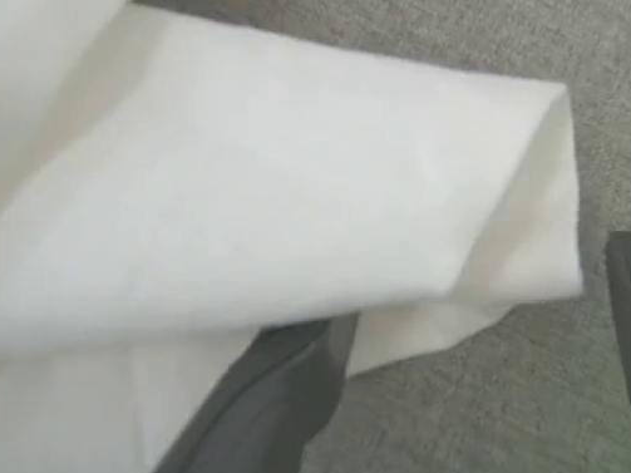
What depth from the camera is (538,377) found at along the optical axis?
111mm

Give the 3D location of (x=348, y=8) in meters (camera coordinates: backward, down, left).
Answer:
(-0.127, -0.047, -0.006)

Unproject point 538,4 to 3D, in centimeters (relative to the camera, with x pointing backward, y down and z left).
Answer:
(-12.5, -5.1, -4.7)

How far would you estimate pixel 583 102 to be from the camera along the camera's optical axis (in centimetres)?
12.0

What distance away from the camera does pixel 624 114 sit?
4.72 inches

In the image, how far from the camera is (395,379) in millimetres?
115

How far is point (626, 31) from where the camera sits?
0.12 m

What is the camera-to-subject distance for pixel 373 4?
0.414ft

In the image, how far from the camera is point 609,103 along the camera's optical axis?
12.0 cm

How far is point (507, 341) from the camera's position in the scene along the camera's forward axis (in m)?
0.11

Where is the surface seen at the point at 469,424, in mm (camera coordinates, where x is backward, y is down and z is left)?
(-111, 34, -27)

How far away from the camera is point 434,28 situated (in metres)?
0.12
